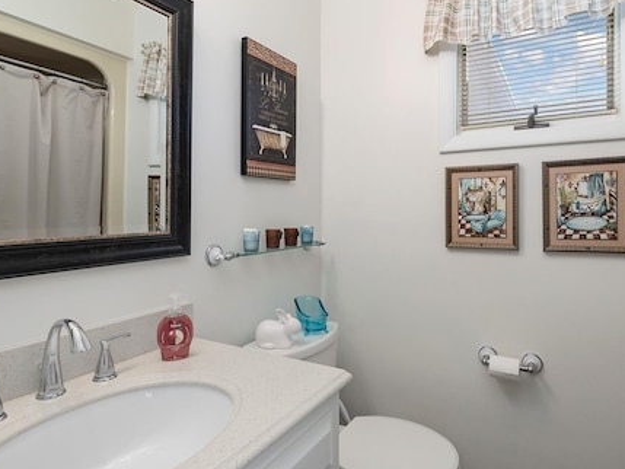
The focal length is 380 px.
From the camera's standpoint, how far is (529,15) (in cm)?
129

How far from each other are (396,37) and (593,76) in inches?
32.3

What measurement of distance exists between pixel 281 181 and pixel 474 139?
0.83 metres

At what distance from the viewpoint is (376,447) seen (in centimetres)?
137

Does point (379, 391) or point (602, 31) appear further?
point (379, 391)

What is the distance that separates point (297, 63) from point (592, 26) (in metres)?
1.20

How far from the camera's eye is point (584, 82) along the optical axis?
129 centimetres

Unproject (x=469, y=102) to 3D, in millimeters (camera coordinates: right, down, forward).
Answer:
(677, -565, 1521)

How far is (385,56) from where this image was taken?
1678 mm

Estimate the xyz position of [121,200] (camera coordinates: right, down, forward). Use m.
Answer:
(-0.52, -0.10, 1.12)

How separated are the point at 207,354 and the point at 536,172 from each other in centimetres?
131

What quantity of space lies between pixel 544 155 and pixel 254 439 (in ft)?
4.43

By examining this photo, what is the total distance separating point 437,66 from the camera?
5.08ft

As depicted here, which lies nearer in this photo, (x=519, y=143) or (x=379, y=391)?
(x=519, y=143)

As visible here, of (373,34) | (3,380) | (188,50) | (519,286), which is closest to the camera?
(3,380)

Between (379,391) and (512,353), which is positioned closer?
(512,353)

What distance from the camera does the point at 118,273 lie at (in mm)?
1114

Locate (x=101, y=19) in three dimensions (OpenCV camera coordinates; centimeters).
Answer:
(-56, -58, 105)

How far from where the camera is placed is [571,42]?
4.28 ft

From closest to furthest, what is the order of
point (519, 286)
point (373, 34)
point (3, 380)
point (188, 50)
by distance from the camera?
1. point (3, 380)
2. point (188, 50)
3. point (519, 286)
4. point (373, 34)

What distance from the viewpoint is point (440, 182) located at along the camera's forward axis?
1.57 m

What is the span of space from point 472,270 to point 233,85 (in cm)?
120

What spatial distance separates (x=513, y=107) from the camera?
4.69 ft
